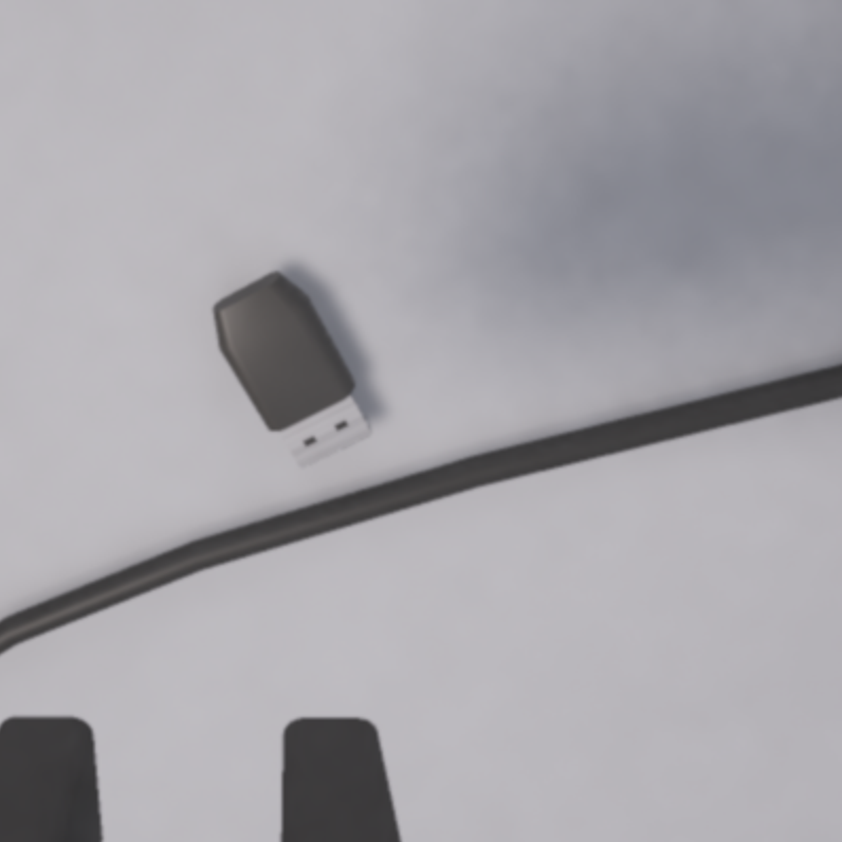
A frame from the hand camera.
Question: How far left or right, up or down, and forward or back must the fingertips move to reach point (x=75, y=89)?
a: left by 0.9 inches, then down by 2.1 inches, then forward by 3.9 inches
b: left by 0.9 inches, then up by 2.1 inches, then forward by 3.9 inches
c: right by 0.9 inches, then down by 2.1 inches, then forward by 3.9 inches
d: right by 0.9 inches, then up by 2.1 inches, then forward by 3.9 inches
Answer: b

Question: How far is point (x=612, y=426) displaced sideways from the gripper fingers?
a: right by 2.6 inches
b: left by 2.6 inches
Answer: a

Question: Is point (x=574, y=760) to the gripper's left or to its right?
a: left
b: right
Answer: b

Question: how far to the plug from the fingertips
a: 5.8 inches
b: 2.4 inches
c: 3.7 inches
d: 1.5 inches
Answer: c

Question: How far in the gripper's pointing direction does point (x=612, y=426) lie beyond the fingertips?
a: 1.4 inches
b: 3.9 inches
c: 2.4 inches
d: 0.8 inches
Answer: b

